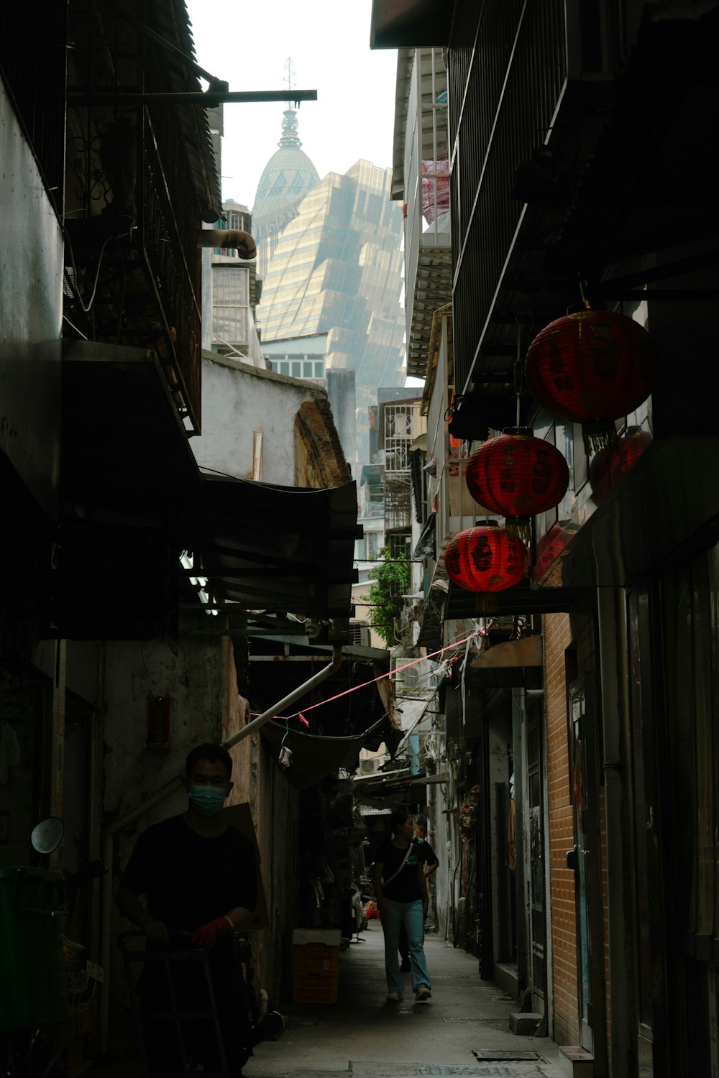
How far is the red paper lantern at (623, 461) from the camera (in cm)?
606.6
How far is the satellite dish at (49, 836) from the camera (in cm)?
553.1
